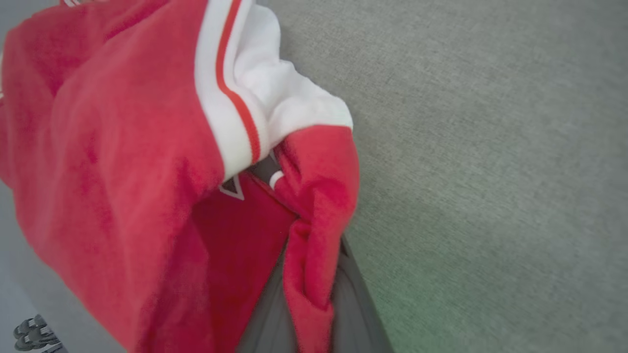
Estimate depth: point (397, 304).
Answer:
11.7 centimeters
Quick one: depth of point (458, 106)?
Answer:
13.3 centimeters
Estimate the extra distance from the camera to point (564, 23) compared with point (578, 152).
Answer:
2.1 centimeters
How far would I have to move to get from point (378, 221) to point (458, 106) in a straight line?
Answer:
7.7 centimeters
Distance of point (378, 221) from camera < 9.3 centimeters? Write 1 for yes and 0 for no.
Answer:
0
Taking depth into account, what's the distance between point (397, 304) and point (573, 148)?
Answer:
12.0 centimeters
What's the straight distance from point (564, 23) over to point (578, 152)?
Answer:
8.7 centimeters
